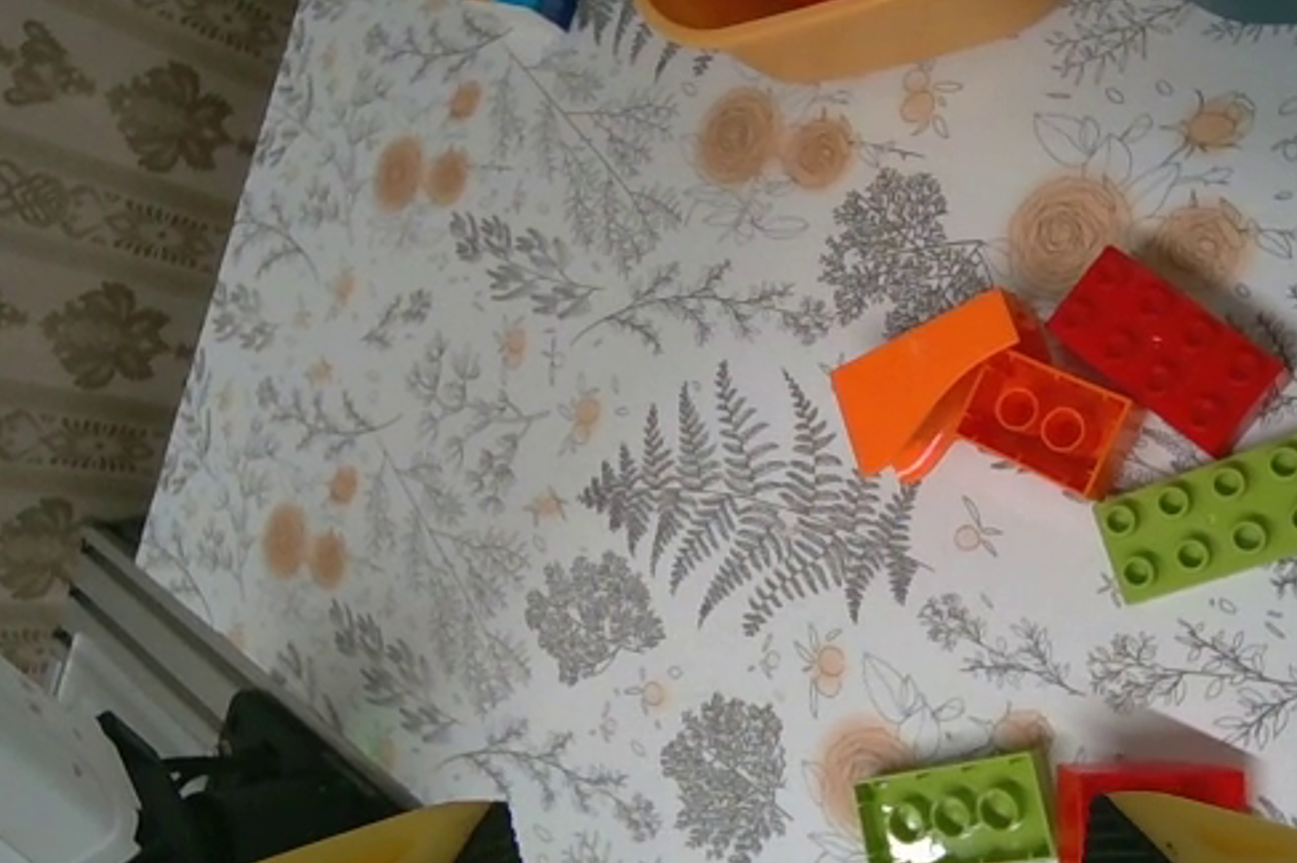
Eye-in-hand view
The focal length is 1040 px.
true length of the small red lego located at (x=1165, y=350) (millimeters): 64
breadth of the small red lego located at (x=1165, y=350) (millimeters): 31
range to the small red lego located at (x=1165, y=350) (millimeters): 298
